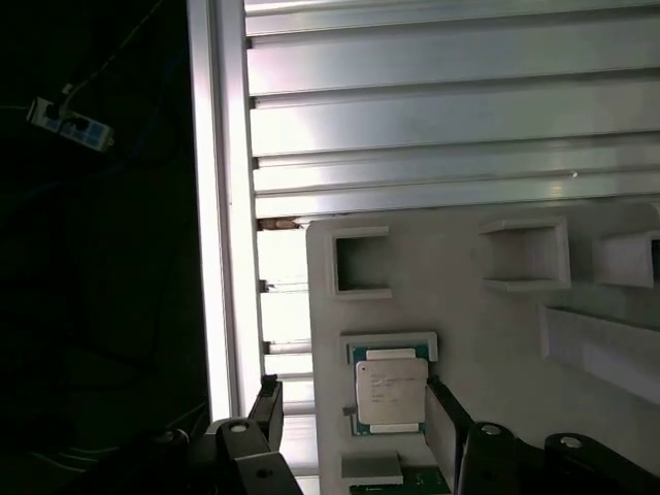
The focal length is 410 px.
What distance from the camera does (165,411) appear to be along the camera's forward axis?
3.603 ft

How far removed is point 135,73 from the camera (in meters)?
1.104

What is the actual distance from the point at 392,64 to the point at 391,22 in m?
0.028

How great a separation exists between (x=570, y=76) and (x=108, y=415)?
49.65 inches

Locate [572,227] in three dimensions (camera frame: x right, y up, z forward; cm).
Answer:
(15.2, 1.7, 25.1)

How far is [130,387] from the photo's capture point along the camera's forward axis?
43.39 inches

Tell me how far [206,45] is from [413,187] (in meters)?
0.164

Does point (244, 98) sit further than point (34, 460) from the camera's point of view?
No

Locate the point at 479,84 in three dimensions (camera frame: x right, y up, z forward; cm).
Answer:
(9.7, 11.0, 26.0)

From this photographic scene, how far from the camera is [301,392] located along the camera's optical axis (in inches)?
10.38

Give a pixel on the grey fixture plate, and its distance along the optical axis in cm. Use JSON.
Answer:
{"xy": [496, 331], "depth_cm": 25.1}

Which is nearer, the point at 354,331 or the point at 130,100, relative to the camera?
the point at 354,331

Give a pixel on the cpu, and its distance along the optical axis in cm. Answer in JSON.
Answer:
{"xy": [392, 390], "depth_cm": 24.0}

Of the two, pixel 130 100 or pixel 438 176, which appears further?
pixel 130 100

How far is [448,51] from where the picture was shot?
10.26 inches

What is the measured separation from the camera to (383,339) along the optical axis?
243 millimetres

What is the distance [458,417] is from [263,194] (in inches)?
7.45

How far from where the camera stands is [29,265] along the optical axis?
1.111 metres

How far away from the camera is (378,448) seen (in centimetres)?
25.3
